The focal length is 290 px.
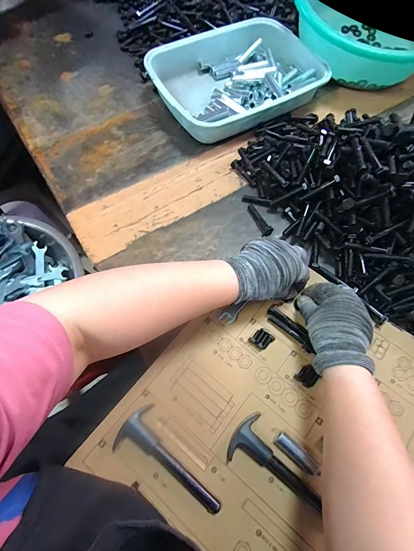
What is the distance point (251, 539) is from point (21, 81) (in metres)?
0.880

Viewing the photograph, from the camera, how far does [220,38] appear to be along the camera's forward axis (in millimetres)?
603

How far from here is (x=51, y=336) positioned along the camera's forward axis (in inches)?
8.20

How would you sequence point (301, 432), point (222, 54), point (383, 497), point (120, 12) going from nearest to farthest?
point (383, 497) < point (301, 432) < point (222, 54) < point (120, 12)

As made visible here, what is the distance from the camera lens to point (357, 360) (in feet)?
0.952

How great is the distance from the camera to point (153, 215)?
46.9 centimetres

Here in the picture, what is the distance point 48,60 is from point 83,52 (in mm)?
81

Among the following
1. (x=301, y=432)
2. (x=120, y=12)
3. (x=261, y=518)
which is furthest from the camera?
(x=120, y=12)

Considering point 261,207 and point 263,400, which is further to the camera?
point 261,207

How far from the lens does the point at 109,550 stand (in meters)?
0.168

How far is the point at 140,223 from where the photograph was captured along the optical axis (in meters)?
0.462

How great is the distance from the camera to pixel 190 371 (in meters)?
0.355

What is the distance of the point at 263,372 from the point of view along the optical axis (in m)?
0.360

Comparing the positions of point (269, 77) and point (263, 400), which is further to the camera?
point (269, 77)

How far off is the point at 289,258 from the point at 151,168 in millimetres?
315

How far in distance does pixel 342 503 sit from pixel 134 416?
8.27 inches

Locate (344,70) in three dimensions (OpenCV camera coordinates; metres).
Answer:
(0.283, -0.421, 0.587)

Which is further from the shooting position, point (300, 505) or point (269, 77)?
point (269, 77)

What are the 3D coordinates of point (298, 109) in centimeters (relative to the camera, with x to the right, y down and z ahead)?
(18.4, -33.4, 57.6)

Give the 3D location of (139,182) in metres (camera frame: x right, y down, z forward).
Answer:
(-0.117, -0.162, 0.498)

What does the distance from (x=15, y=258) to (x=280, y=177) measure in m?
0.540

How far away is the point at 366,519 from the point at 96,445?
26.3 cm

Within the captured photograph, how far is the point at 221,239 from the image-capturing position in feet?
1.498
